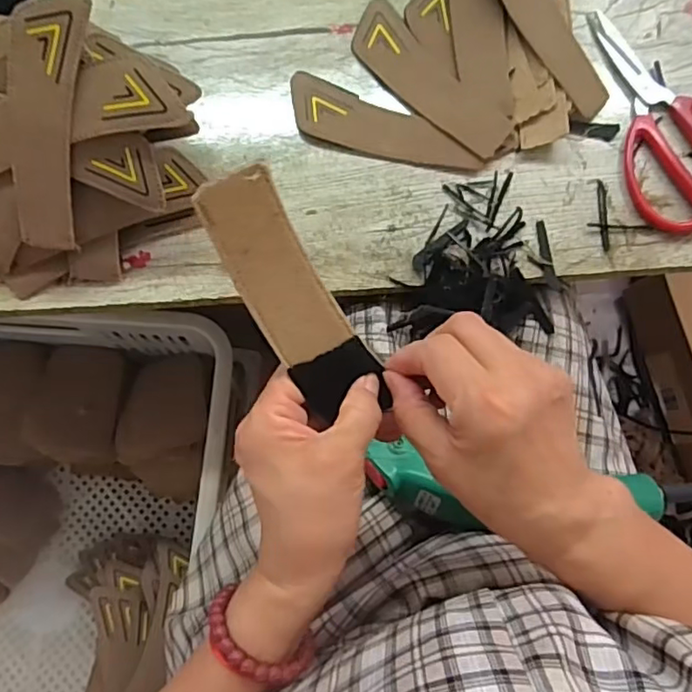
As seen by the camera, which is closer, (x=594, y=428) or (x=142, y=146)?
(x=142, y=146)

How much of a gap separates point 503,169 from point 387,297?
0.14 meters

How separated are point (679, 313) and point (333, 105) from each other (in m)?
0.67

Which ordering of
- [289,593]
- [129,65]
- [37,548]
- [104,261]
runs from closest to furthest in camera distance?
[289,593]
[129,65]
[104,261]
[37,548]

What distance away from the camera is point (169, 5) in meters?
0.49

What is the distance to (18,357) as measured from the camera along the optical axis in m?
0.67

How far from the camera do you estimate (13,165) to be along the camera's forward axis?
15.64 inches

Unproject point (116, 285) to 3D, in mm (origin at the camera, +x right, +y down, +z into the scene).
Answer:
(-168, -44, 442)

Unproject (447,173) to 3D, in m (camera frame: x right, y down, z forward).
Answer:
(0.079, -0.133, 0.458)

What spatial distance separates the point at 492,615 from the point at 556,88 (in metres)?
0.39

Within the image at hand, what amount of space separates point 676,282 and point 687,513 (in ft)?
1.14

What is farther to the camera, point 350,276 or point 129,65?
point 350,276

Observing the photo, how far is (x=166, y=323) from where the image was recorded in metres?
0.62

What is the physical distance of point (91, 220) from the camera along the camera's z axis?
0.41m

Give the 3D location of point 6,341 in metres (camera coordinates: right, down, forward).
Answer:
(-0.380, -0.004, 0.676)

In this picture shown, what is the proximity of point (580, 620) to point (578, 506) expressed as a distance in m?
0.05

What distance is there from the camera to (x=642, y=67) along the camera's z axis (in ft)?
1.55

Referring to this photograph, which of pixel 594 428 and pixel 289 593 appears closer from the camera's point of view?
pixel 289 593

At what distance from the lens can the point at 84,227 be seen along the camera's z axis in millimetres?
415

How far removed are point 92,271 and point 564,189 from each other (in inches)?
14.18

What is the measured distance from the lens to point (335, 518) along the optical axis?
0.901ft

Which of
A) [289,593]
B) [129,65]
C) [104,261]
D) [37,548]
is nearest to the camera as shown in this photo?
[289,593]

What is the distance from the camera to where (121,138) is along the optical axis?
390mm
